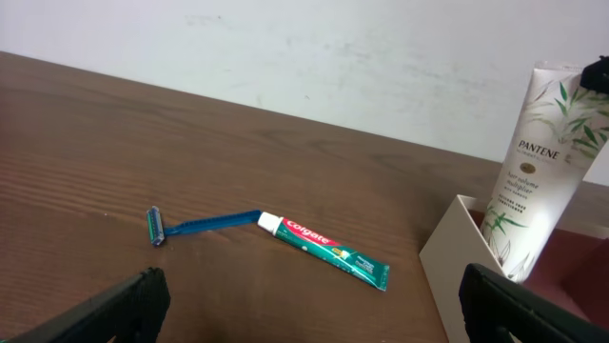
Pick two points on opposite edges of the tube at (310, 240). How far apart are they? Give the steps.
Real size ≈ 14.5 cm
Edge pixels: (261, 215), (387, 279)
Size in pixels = √((387 − 261)² + (279 − 215)²) = 141 px
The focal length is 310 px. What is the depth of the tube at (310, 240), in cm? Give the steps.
Depth = focal length × real size / size in pixels = 310 × 14.5 / 141 = 31.9 cm
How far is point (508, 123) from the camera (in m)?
0.619
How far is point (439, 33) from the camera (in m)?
0.530
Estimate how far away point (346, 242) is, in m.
0.354
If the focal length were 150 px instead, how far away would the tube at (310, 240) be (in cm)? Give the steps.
Depth = focal length × real size / size in pixels = 150 × 14.5 / 141 = 15.4 cm
